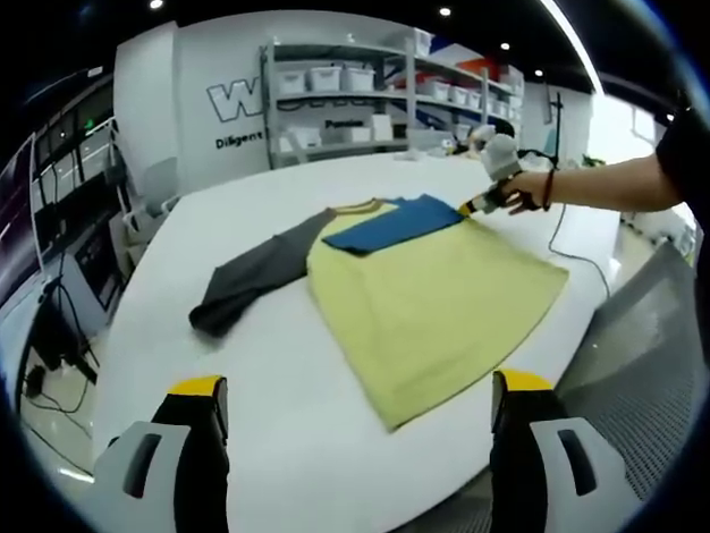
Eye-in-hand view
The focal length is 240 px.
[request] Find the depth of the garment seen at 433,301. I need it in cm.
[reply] 27.3 cm.
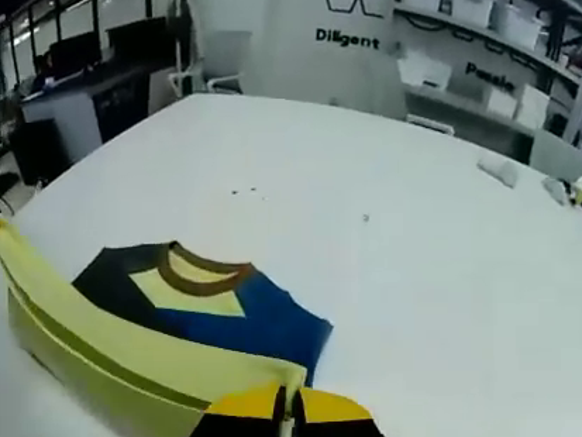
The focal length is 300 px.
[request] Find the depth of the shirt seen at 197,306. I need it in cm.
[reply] 32.2 cm.
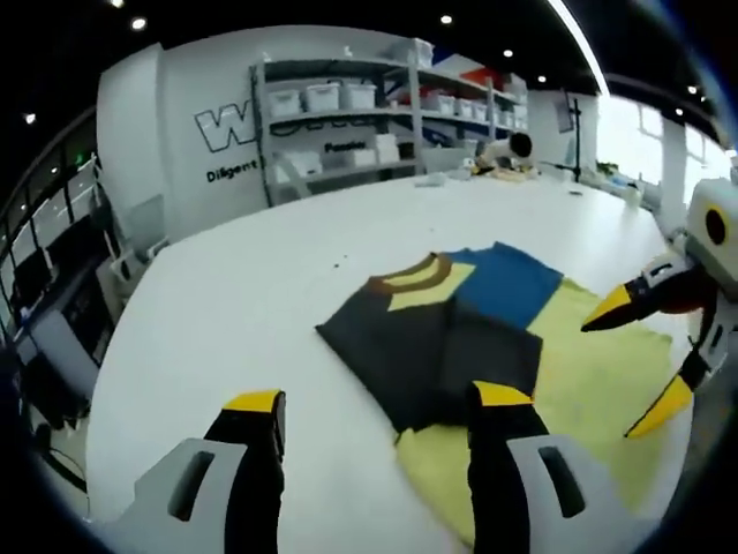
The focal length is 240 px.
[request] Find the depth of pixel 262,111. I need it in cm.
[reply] 138.2 cm.
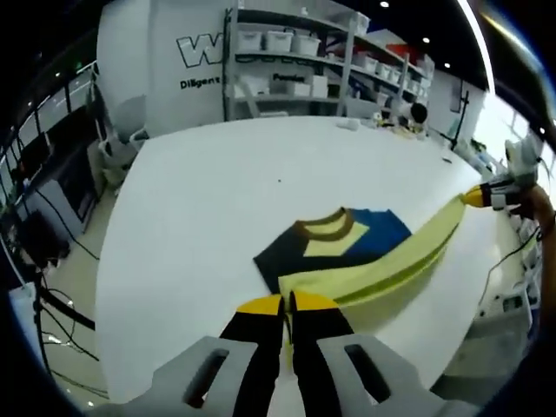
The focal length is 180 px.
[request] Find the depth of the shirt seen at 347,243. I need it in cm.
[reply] 33.5 cm.
